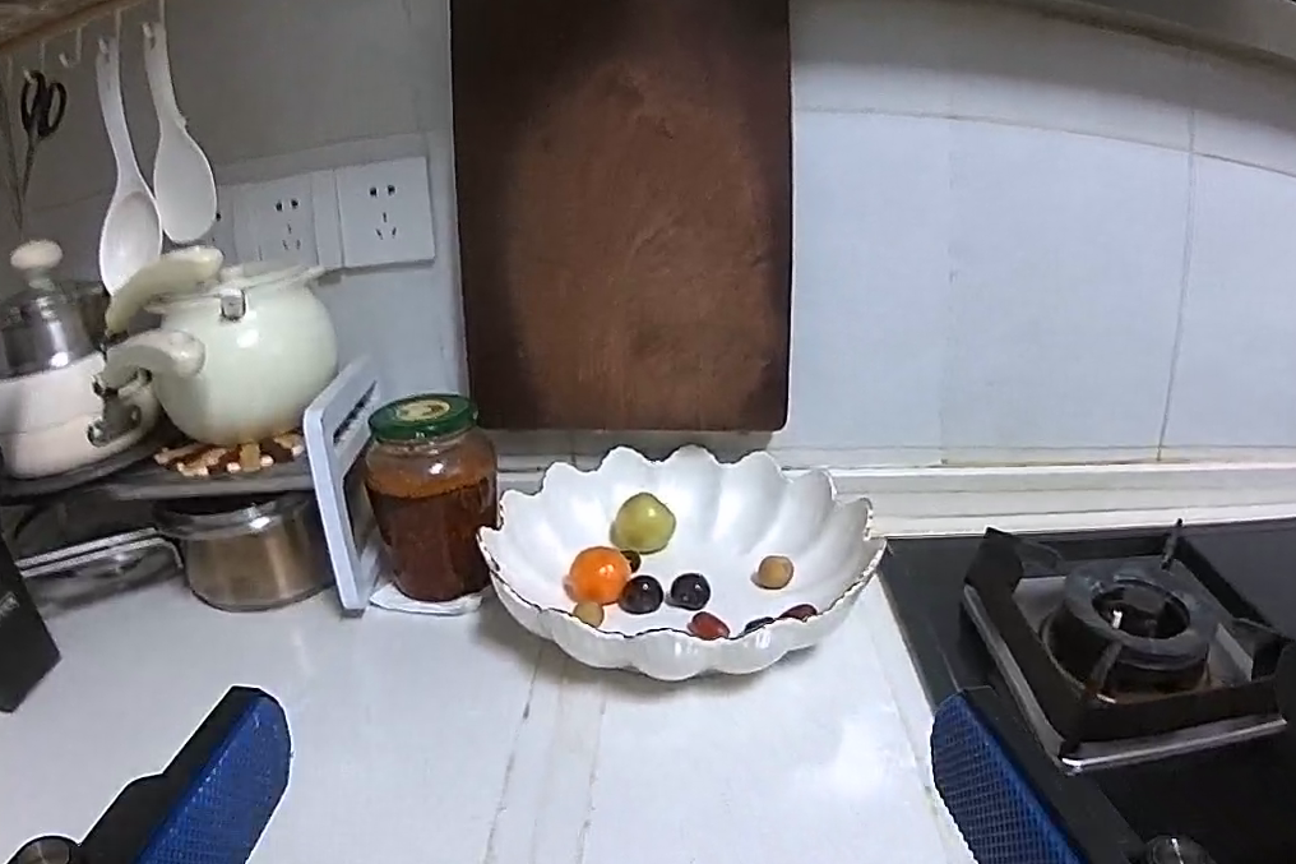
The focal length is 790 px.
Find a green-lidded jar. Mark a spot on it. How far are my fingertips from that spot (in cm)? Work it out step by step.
Where the fingertips would meet: pixel (608, 673), depth ≈ 13.1 cm
Green-lidded jar: pixel (430, 469), depth ≈ 55.6 cm
Ahead = object depth − fingertip depth = 55.6 − 13.1 = 42.5 cm
Right of the fingertips ≈ -12.9 cm
Down from the fingertips ≈ -3.5 cm
Total distance = √(ahead² + right² + down²) = √(42.5² + (-12.9)² + (-3.5)²) = 44.6 cm
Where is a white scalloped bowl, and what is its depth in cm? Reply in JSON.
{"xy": [735, 514], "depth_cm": 65.7}
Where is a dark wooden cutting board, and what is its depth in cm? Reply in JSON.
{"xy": [621, 129], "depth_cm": 56.6}
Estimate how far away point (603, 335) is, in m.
0.630
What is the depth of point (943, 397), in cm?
65.8
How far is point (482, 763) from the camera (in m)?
0.431
